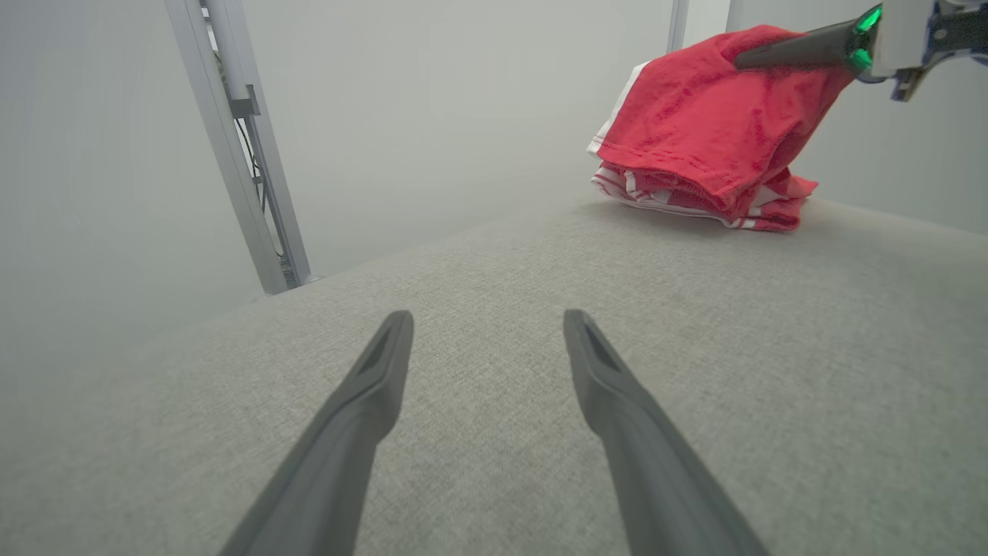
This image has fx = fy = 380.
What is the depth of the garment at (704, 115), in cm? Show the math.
Real size ≈ 15.0 cm
Edge pixels: (619, 97), (809, 139)
Size in the image = √((809 - 619)² + (139 - 97)²) = 195 px
Distance from the camera = focal length · real size / size in the image = 380 · 15.0 / 195 = 29.2 cm
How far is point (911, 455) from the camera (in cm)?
12.0
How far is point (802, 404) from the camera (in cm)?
14.0
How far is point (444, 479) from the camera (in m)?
0.12
